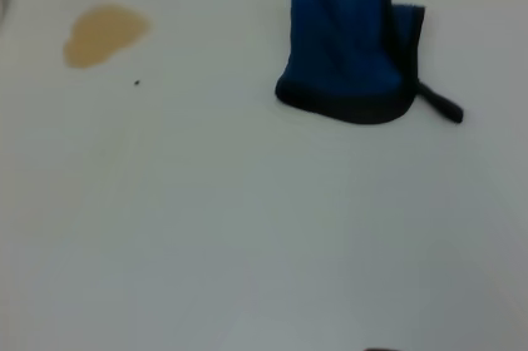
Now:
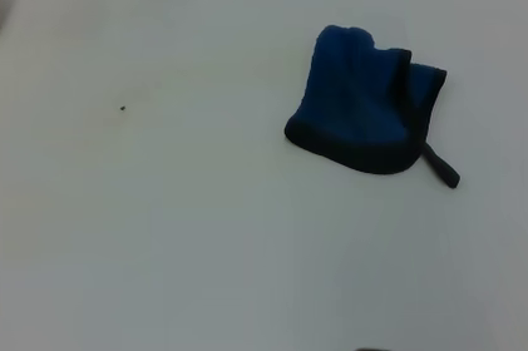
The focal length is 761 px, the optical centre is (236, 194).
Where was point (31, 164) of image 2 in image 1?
[52, 148]
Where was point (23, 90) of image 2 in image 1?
[35, 72]
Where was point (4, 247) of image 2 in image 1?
[34, 235]
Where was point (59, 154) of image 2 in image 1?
[79, 135]
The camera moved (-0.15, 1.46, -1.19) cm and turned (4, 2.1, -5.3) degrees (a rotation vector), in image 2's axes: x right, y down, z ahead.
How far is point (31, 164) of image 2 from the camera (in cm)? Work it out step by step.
Same point in image 1: (52, 148)
Lens distortion: small
Without the rotation = (52, 148) rotated by (-4, -2.1, 5.3) degrees = (25, 183)
Shift in y = 183 - 164 = 19 px
Pixels from centre = 183 - 194 = -11 px
Depth = (focal length × move down - pixels from centre × move ahead) / shift = (761 × 1.46 - (-11) × (-1.19)) / 19 = (1111.06 - 13.09) / 19 = 1097.97 / 19 = 57.8 cm
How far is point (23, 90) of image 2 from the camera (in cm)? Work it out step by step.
Same point in image 1: (35, 72)
Lens distortion: small
Without the rotation = (35, 72) rotated by (-4, -2.1, 5.3) degrees = (17, 106)
Shift in y = 106 - 90 = 16 px
Pixels from centre = 106 - 194 = -88 px
Depth = (focal length × move down - pixels from centre × move ahead) / shift = (761 × 1.46 - (-88) × (-1.19)) / 16 = (1111.06 - 104.72) / 16 = 1006.34 / 16 = 62.9 cm
